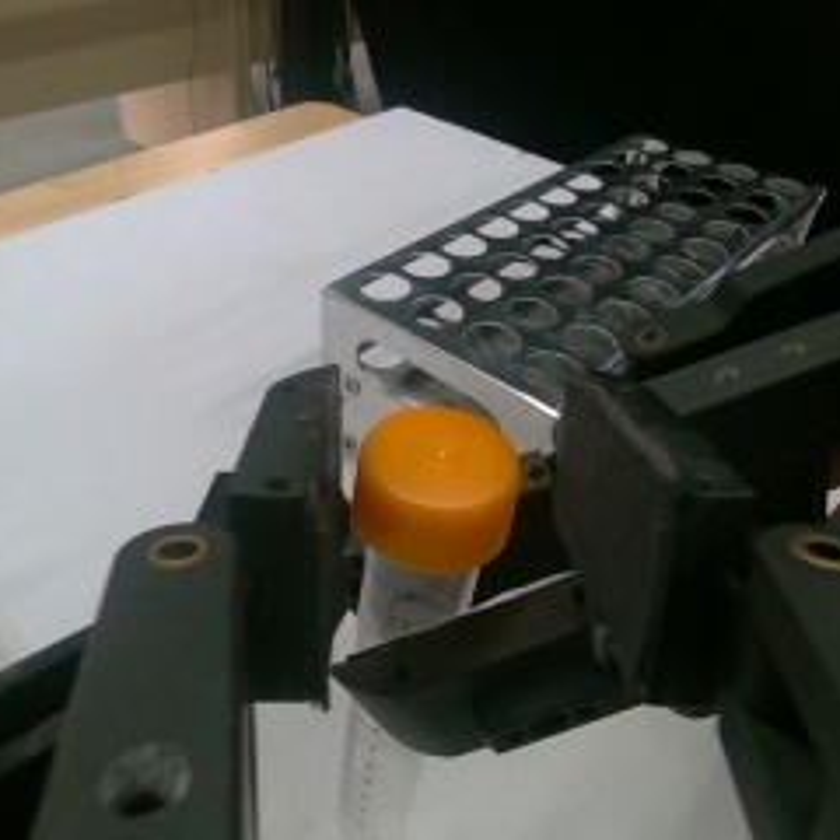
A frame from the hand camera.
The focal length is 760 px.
Is the orange cap at (x=439, y=463) over 0.9 cm wide? True or false? True
The perforated metal rack at (x=495, y=306) is fixed. To meet it, should the orange cap at (x=439, y=463) go farther from the camera or closer to the camera? Reply with one of those two words. farther
In the image, to move the orange cap at (x=439, y=463) to the perforated metal rack at (x=495, y=306), is the direction down or up? up
